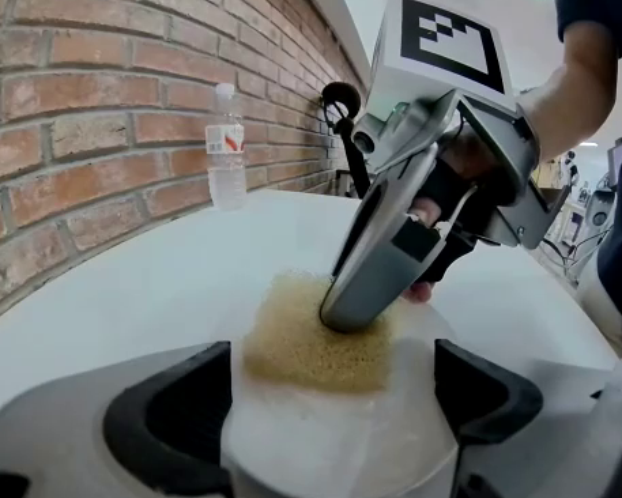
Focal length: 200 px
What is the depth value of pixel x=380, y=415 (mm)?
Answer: 84 millimetres
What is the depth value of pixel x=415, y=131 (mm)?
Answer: 98 millimetres
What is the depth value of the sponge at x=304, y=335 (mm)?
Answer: 129 millimetres
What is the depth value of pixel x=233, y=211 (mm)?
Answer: 383 millimetres
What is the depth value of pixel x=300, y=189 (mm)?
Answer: 798 millimetres
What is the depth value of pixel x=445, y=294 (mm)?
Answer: 162 millimetres
